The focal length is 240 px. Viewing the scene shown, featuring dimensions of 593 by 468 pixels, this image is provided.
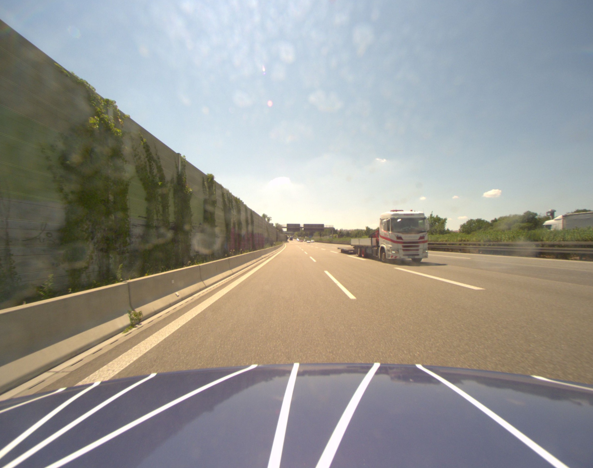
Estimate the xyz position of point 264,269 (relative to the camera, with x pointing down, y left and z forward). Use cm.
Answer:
(220, 198, 1466)

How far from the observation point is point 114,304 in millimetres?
4345

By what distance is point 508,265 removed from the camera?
14076 millimetres

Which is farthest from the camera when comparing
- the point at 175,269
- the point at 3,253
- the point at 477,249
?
the point at 477,249

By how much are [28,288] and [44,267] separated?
473 mm

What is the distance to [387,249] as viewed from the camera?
17102 millimetres

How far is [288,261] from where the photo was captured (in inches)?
767

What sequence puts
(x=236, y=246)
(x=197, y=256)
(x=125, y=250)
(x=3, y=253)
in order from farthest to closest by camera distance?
(x=236, y=246), (x=197, y=256), (x=125, y=250), (x=3, y=253)

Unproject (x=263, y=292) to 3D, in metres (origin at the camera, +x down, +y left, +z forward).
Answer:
(1.98, 1.11, 7.89)

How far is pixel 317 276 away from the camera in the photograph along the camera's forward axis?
11451mm

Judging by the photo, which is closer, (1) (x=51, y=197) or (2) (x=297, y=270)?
(1) (x=51, y=197)

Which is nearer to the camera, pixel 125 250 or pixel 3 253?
pixel 3 253

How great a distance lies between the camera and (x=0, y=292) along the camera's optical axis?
4.04m

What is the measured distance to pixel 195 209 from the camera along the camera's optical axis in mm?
12338

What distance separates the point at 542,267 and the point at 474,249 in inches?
418

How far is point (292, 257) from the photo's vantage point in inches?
954

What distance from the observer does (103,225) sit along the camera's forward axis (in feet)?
20.9

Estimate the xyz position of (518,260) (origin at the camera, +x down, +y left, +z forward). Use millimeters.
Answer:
(1902, -15648, 16714)

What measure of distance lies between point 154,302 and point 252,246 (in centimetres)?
2304

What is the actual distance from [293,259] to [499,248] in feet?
59.8

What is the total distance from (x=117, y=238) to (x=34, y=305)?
8.45 feet

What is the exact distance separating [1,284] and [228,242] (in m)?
14.1

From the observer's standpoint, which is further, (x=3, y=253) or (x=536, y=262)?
(x=536, y=262)
